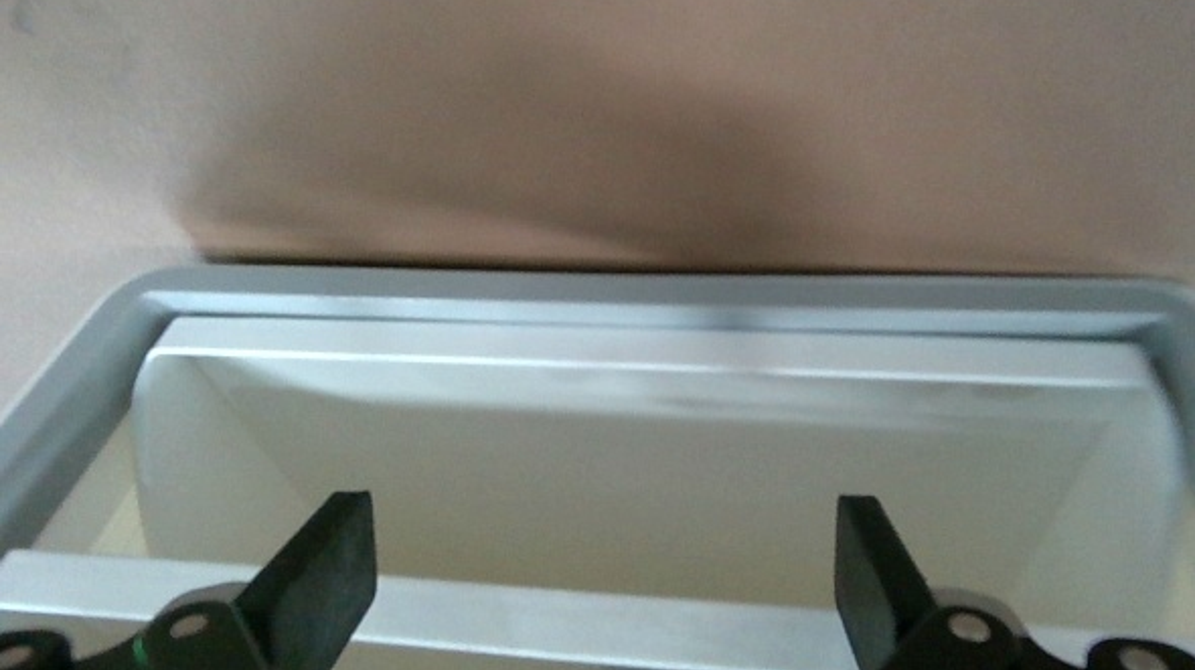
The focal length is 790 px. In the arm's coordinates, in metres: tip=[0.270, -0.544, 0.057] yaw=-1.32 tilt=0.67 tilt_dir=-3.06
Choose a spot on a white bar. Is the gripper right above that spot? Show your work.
White bar: at (608, 620)
Where the gripper would land: (633, 378)
Offset right in the image ≈ 0.004 m
Offset up in the image ≈ 0.008 m, ignoring height (the point only appears below the landing spot because of the viewpoint)
Image right, in the arm's axes = (cos(yaw), sin(yaw)) = (cos(-1.32), sin(-1.32)) = (0.248, -0.969)
Image up, in the arm's axes = (-sin(yaw), cos(yaw)) = (0.969, 0.248)
Move = offset right × image right + offset up × image up = 0.004 × (0.248, -0.969) + 0.008 × (0.969, 0.248) = (0.009, -0.002) m
New position = tip + move = (0.270, -0.544) + (0.009, -0.002) = (0.279, -0.546) m
Distance to move = √(0.009² + (-0.002)²) = 0.009 m
Lined up (within 0.02 m)? 0.009 < 0.02, so yes
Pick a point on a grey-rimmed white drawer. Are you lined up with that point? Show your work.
Grey-rimmed white drawer: at (608, 298)
Where the gripper would land: (633, 378)
Offset right in the image ≈ -0.008 m
Offset up in the image ≈ 0.012 m
Image right, in the arm's axes = (cos(yaw), sin(yaw)) = (cos(-1.32), sin(-1.32)) = (0.248, -0.969)
Image up, in the arm's axes = (-sin(yaw), cos(yaw)) = (0.969, 0.248)
Move = offset right × image right + offset up × image up = -0.008 × (0.248, -0.969) + 0.012 × (0.969, 0.248) = (0.010, 0.011) m
New position = tip + move = (0.270, -0.544) + (0.010, 0.011) = (0.280, -0.533) m
Distance to move = √(0.010² + 0.011²) = 0.015 m
Lined up (within 0.02 m)? 0.015 < 0.02, so yes
